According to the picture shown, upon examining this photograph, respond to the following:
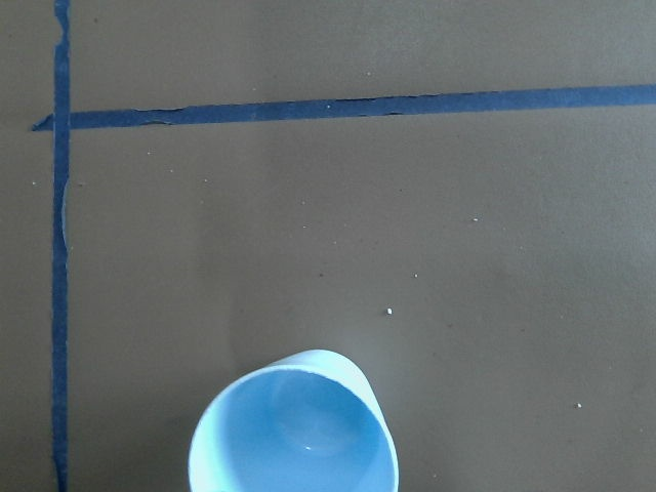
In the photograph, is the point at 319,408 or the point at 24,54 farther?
the point at 24,54

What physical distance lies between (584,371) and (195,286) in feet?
0.693

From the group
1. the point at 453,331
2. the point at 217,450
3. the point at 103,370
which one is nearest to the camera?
the point at 217,450

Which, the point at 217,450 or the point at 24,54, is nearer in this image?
the point at 217,450

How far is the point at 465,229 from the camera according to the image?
0.249 metres

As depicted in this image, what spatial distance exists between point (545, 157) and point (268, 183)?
147mm

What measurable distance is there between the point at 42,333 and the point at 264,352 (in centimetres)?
13.2

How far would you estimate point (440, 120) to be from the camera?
0.824 feet

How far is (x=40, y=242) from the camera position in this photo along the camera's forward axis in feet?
0.901

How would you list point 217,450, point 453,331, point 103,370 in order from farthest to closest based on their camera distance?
point 103,370, point 453,331, point 217,450

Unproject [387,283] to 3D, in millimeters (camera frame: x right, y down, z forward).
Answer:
(31, 21, 254)

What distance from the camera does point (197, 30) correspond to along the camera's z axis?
0.873 ft

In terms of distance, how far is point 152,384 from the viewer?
26.7 cm

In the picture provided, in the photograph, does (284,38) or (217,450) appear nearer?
(217,450)

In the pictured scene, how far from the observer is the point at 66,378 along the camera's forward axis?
272 mm

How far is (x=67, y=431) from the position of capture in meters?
0.272

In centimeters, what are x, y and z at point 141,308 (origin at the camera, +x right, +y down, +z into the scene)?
(-10.6, 3.6, 26.8)

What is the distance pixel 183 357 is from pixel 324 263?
95 mm

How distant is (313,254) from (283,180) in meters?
0.044

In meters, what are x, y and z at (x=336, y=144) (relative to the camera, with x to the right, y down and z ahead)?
(0.004, -0.055, 0.257)

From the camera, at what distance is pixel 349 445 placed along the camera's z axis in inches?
9.83

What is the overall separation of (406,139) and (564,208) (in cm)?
8.9

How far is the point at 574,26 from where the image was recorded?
24.4 cm
